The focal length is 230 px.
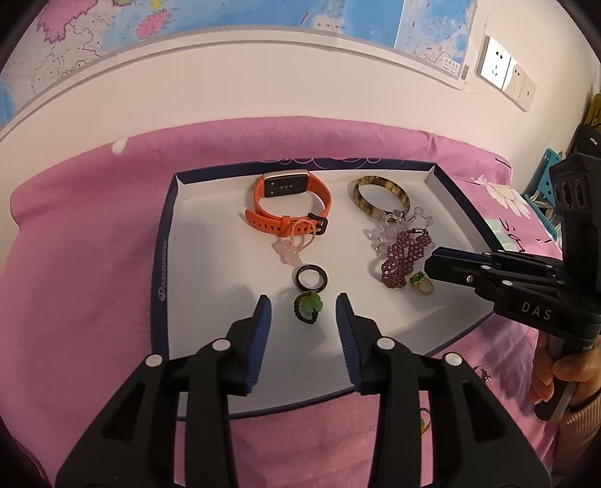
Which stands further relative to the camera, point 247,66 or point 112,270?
point 247,66

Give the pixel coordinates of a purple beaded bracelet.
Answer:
(402, 259)

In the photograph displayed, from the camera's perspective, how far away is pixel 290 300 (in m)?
0.149

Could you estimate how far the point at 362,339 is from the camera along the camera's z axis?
0.280 feet

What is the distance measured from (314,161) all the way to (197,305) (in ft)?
0.523

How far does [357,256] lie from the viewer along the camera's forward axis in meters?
0.179

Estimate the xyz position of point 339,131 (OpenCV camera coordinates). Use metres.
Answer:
(0.045, -0.136, 0.260)

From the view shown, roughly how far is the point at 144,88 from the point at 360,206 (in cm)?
27.0

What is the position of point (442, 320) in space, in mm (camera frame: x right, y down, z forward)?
(111, 62, 151)

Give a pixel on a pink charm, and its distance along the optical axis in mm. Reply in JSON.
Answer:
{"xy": [291, 250], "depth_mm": 172}

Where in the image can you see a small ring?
(483,375)

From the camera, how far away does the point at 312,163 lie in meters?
0.210

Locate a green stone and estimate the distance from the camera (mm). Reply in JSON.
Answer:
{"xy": [421, 282], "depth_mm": 165}

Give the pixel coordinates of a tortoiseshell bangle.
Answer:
(379,199)

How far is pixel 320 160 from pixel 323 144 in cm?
6.8

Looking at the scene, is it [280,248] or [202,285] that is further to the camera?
[280,248]

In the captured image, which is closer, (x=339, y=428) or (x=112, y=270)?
(x=339, y=428)

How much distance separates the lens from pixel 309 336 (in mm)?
136

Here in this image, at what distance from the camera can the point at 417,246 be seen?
182 mm

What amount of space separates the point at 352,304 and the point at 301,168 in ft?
0.429

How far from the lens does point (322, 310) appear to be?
0.485 feet

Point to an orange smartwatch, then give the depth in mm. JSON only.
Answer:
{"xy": [289, 203], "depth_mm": 204}

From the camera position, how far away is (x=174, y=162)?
22.2 centimetres
